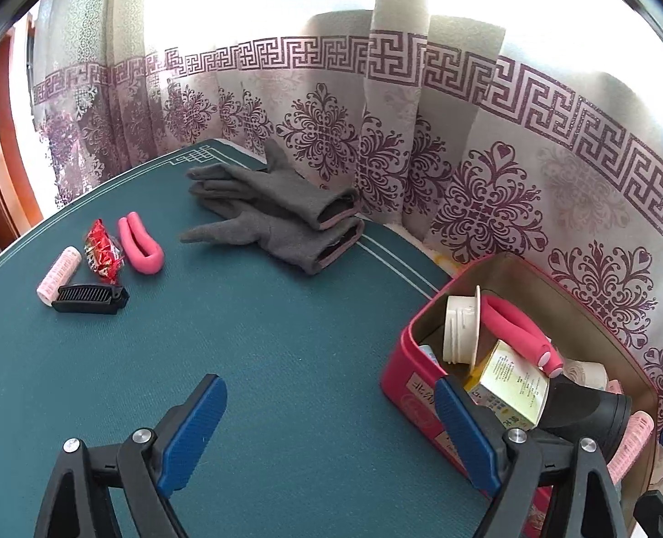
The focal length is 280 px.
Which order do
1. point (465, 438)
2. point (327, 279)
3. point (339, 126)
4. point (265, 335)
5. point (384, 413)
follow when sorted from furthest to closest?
point (339, 126) > point (327, 279) > point (265, 335) > point (384, 413) > point (465, 438)

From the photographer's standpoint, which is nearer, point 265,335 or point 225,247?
point 265,335

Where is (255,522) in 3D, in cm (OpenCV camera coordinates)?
(-4.5, 14.7, 11.0)

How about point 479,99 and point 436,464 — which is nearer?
point 436,464

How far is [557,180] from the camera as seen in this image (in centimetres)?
17.0

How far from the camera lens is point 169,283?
0.235m

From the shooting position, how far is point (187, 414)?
0.075 m

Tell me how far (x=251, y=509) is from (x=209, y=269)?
210 mm

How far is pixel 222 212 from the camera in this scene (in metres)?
0.306

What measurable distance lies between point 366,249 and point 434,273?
7.5 cm

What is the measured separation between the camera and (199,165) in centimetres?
41.3

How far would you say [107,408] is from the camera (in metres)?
0.143

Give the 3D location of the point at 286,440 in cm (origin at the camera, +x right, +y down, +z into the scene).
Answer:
(-2.9, 10.8, 15.3)

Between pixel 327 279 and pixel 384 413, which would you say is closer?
pixel 384 413

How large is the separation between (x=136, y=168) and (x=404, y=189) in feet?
1.533

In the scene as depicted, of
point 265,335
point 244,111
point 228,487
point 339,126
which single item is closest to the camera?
point 228,487

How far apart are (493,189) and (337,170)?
229 mm

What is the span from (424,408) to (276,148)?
323 millimetres

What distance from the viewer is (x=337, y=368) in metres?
0.194

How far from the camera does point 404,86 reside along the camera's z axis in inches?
7.61

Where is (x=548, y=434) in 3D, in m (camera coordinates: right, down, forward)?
(0.139, 0.100, 0.114)

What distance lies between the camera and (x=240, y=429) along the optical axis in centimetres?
15.4

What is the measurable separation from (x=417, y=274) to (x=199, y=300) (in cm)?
20.6
